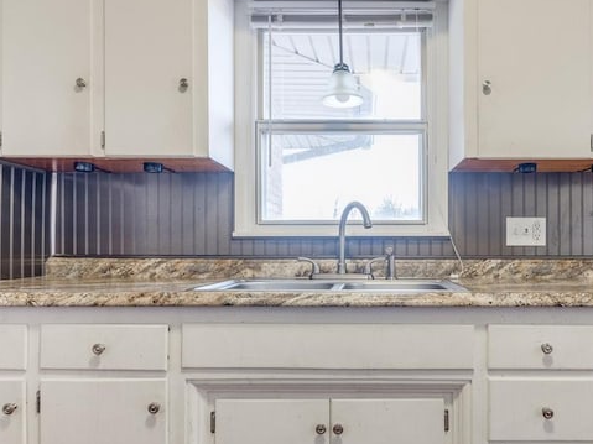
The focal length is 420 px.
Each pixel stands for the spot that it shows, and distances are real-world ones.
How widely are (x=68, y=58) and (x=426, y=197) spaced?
1.45 m

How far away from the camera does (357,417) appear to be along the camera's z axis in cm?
121

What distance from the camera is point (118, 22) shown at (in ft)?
5.04

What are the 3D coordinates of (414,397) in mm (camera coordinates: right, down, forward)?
(342, 509, 1202)

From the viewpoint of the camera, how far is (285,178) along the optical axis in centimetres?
189

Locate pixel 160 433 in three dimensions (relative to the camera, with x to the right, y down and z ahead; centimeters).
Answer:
(-38, 60, 124)

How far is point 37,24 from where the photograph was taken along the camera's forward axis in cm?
157

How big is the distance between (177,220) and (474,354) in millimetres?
1278

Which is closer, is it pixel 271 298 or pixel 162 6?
pixel 271 298

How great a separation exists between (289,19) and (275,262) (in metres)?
1.05

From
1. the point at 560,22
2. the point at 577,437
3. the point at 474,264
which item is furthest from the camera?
the point at 474,264

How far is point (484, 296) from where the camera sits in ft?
3.81

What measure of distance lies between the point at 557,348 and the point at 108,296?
1.28 metres

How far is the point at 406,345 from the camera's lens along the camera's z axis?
1184 mm

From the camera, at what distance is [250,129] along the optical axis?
188cm

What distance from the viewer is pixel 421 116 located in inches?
71.4

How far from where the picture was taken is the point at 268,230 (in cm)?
185

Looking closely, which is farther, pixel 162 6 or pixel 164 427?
pixel 162 6

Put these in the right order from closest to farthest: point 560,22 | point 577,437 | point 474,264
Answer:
point 577,437 < point 560,22 < point 474,264

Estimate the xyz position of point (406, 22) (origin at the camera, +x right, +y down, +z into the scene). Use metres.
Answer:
(0.47, -0.85, 1.78)

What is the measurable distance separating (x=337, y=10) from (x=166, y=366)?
1543 millimetres

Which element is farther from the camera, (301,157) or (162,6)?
(301,157)

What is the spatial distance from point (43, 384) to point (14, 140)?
854 mm
